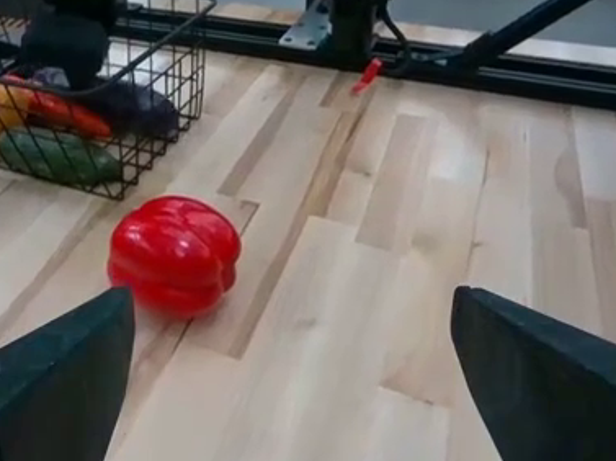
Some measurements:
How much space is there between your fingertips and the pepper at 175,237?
23.6 cm

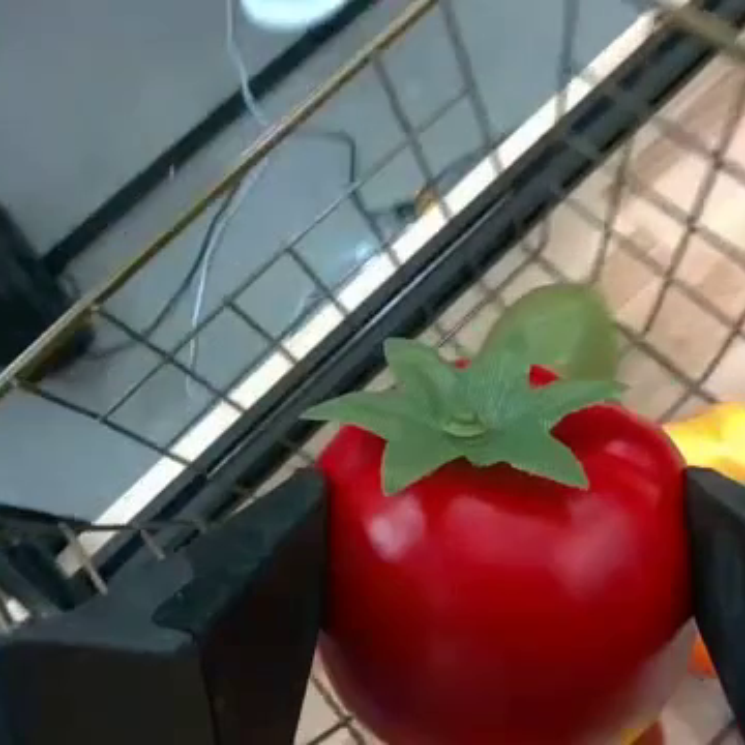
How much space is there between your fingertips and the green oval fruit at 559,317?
13.0 cm

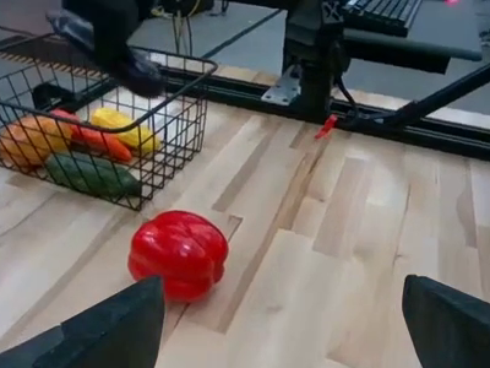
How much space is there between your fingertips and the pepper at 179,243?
24.2 cm

